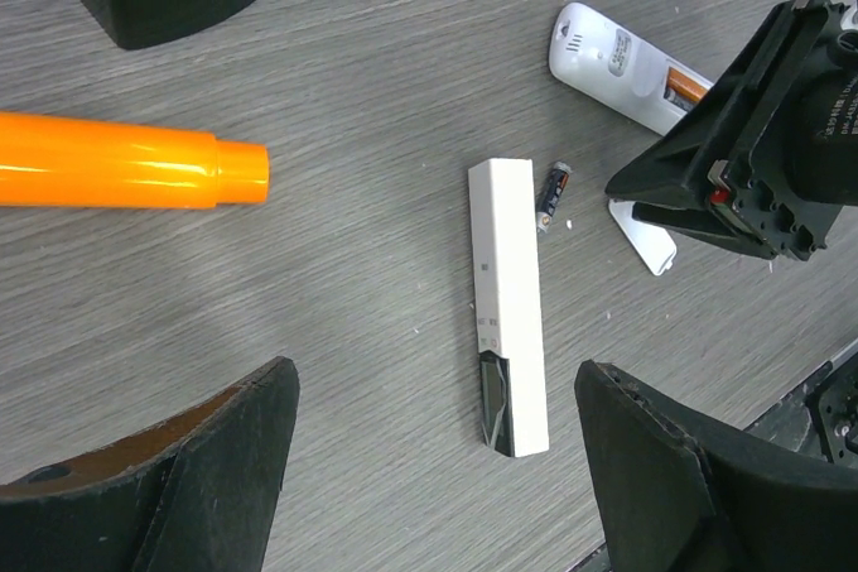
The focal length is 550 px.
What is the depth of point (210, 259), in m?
0.241
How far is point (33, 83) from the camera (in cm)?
21.3
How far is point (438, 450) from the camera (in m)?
0.289
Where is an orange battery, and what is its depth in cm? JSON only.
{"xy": [1, 158], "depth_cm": 18.4}
